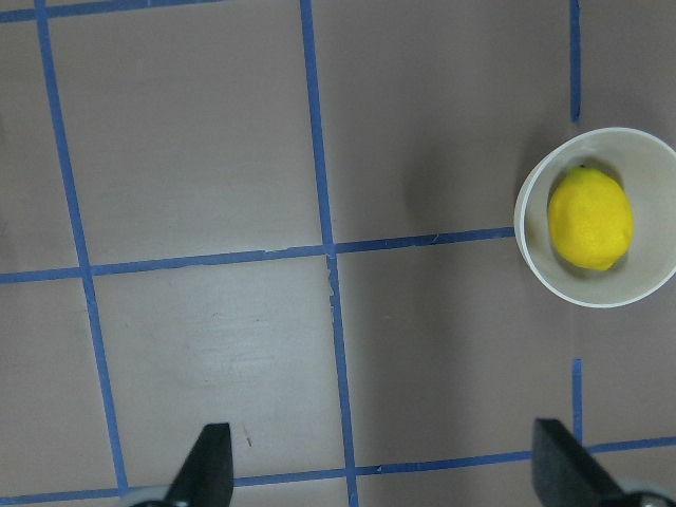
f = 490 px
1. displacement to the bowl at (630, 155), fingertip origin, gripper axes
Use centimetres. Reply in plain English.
You'd move 23.6 centimetres right, 11.3 centimetres up and 28.1 centimetres forward.
